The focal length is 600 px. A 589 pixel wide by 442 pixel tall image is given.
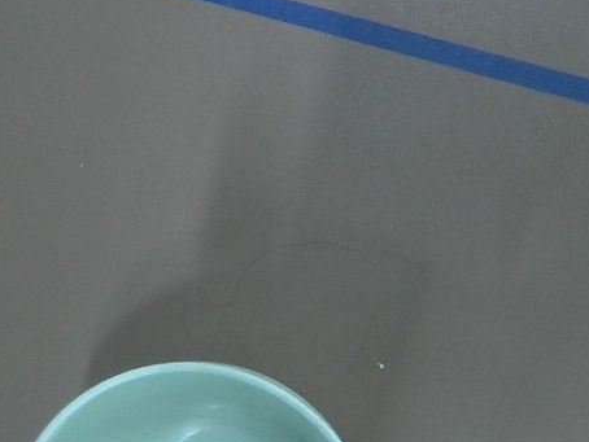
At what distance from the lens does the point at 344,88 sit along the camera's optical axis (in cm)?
26.6

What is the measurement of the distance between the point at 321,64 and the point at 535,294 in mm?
137

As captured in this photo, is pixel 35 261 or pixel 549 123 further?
pixel 35 261

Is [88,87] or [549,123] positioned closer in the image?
[549,123]

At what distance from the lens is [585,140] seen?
0.255 m

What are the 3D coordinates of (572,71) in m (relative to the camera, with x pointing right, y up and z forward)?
(0.119, 0.064, 0.256)

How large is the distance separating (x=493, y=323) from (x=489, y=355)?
14mm

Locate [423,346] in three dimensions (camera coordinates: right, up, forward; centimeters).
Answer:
(5.6, -5.5, 25.9)

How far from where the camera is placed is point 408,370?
260 millimetres

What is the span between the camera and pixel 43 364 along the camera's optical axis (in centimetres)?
27.6

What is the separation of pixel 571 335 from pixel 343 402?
0.337 feet

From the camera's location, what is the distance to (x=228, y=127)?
270 mm

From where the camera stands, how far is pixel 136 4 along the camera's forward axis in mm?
276

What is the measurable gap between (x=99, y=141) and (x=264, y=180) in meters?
0.078

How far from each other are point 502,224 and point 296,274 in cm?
9.2

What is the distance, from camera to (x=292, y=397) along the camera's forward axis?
0.712 ft

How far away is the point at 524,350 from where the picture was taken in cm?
25.5

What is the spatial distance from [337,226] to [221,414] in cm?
9.6

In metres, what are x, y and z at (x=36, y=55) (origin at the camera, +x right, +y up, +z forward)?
(-0.118, 0.076, 0.280)

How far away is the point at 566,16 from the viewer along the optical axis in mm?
257
